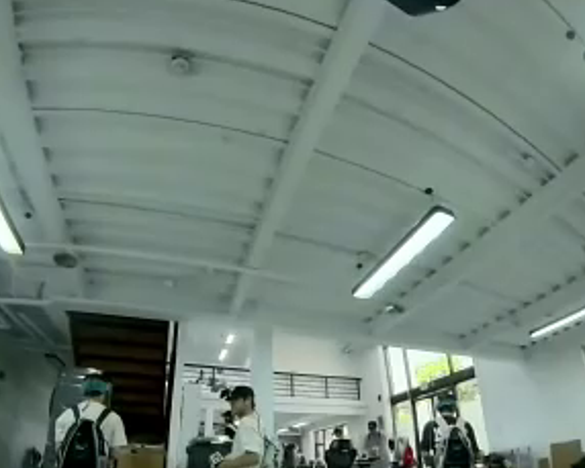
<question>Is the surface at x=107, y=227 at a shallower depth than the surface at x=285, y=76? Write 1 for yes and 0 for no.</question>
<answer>0</answer>
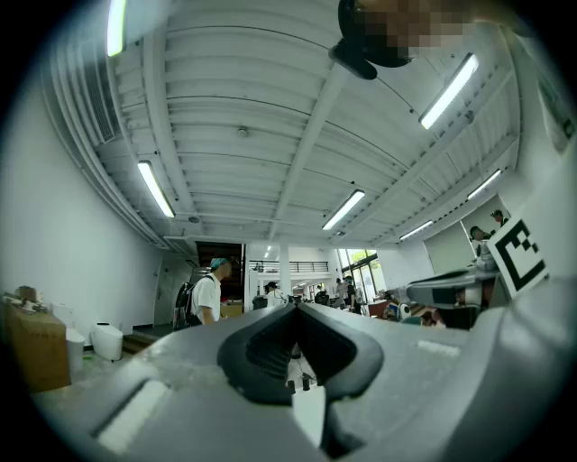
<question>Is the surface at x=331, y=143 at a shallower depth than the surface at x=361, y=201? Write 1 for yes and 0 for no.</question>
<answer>1</answer>
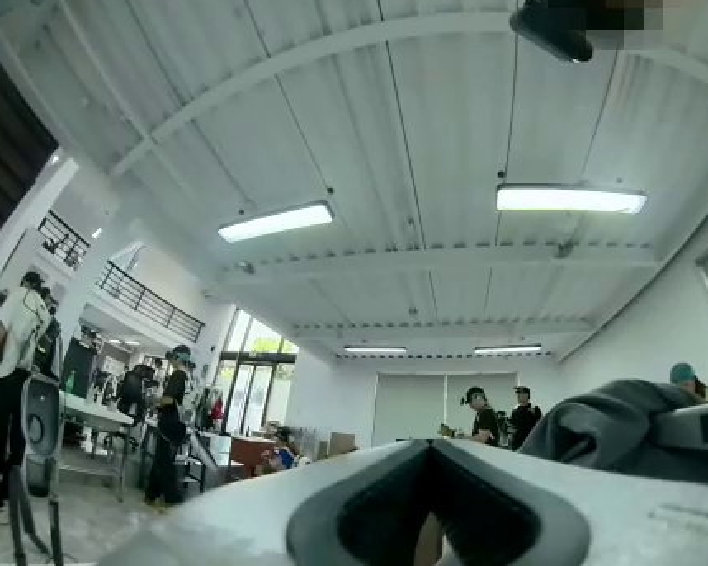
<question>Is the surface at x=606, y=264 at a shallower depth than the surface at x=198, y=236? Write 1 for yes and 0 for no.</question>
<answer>1</answer>
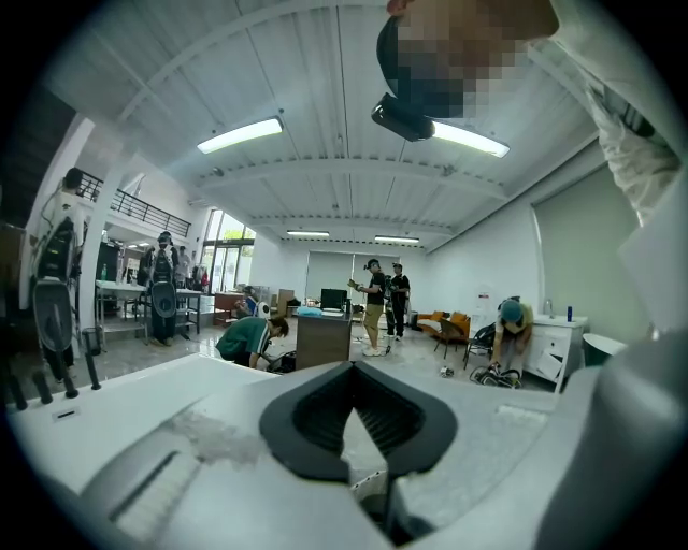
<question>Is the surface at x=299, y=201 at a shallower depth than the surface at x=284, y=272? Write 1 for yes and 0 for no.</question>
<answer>1</answer>
